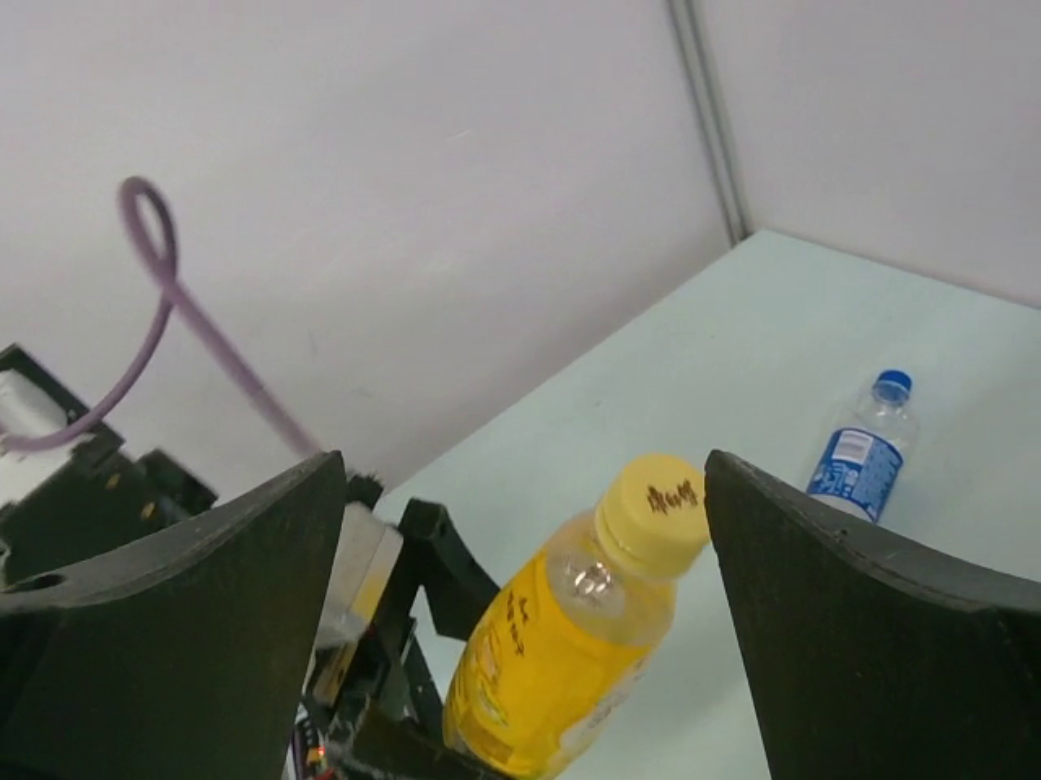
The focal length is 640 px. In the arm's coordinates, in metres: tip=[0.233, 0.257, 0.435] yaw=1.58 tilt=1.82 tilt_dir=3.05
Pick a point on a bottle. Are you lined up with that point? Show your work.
Bottle: at (558, 650)
Spot straight below the gripper: (608, 612)
Offset right in the image ≈ -0.020 m
Offset up in the image ≈ 0.000 m
Image right, in the arm's axes = (cos(yaw), sin(yaw)) = (cos(1.58), sin(1.58)) = (-0.009, 1.000)
Image up, in the arm's axes = (-sin(yaw), cos(yaw)) = (-1.000, -0.009)
Move = offset right * image right + offset up * image up = -0.020 * (-0.009, 1.000) + 0.000 * (-1.000, -0.009) = (0.000, -0.020) m
Goal = tip + move = (0.233, 0.257) + (0.000, -0.020) = (0.233, 0.237) m
Distance to move = sqrt(0.000^2 + (-0.020)^2) = 0.02000 m
Lined up (within 0.02 m)? 0.02000 >= 0.02, so no
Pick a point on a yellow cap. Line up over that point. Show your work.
Yellow cap: at (653, 524)
Spot straight below the gripper: (608, 612)
Offset right in the image ≈ 0.023 m
Offset up in the image ≈ -0.001 m
Image right, in the arm's axes = (cos(yaw), sin(yaw)) = (cos(1.58), sin(1.58)) = (-0.009, 1.000)
Image up, in the arm's axes = (-sin(yaw), cos(yaw)) = (-1.000, -0.009)
Move = offset right * image right + offset up * image up = 0.023 * (-0.009, 1.000) + (-0.001) * (-1.000, -0.009) = (0.001, 0.023) m
Goal = tip + move = (0.233, 0.257) + (0.001, 0.023) = (0.234, 0.280) m
Distance to move = sqrt(0.001^2 + 0.023^2) = 0.023 m
Lined up before the move (within 0.02 m)? 0.023 >= 0.02, so no
